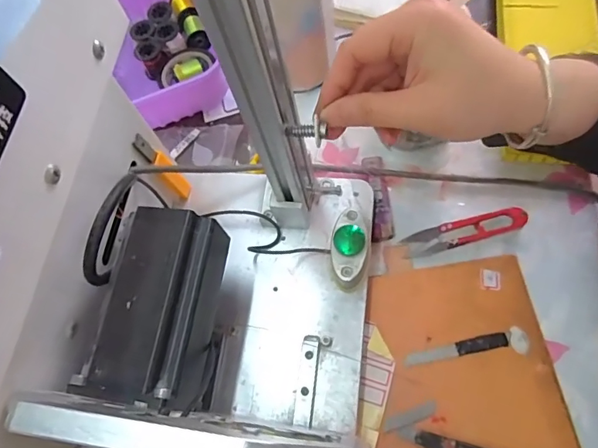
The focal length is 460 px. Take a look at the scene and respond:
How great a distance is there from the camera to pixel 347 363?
334 mm

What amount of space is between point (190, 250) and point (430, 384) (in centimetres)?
20.2

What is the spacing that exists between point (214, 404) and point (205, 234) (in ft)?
0.443

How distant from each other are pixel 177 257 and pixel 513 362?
252 millimetres

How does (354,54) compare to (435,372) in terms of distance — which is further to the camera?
(435,372)

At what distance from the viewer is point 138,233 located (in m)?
0.277

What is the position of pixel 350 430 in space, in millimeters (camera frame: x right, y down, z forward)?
(35, 143, 316)

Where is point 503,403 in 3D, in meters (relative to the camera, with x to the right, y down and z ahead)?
(0.146, 0.128, 0.327)

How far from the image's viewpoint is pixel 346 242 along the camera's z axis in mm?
336

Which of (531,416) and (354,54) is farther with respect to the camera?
(531,416)

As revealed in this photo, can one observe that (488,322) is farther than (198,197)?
No

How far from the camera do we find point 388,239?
15.13 inches

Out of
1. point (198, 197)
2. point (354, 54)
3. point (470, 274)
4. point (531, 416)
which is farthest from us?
point (198, 197)

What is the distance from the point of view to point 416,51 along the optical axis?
250 millimetres

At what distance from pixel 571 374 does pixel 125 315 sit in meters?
0.309

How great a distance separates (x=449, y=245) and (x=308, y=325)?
133mm

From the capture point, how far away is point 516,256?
0.369m

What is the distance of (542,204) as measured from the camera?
1.251 feet

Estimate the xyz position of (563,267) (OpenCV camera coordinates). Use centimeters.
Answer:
(20.9, 3.4, 36.2)

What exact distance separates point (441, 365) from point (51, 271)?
0.272 metres

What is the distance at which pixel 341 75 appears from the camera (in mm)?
265

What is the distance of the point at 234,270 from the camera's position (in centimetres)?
38.0

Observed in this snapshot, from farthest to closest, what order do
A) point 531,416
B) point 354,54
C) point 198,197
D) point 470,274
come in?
point 198,197
point 470,274
point 531,416
point 354,54
